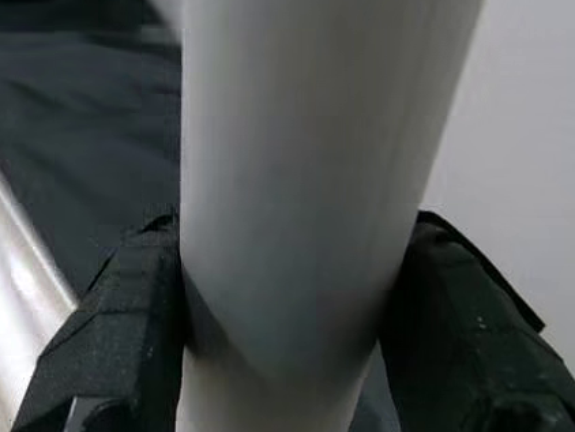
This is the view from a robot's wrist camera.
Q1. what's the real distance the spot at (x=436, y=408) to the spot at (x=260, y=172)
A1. Straight line: 3.9 cm.

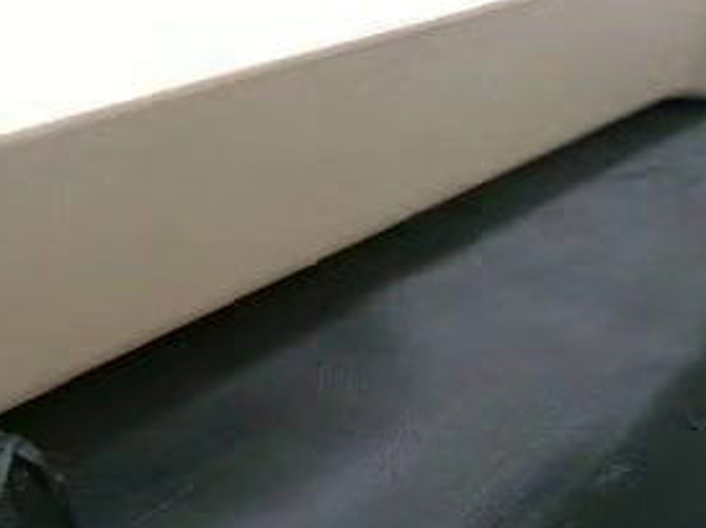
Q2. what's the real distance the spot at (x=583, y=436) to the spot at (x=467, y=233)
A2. Straight line: 6.5 cm.

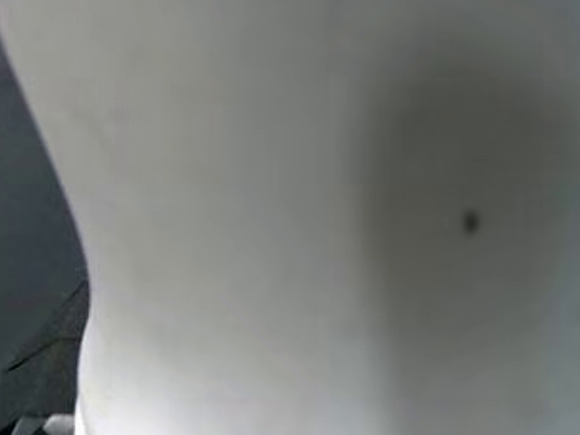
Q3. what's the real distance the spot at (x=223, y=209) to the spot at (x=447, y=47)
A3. Straight line: 2.1 cm.

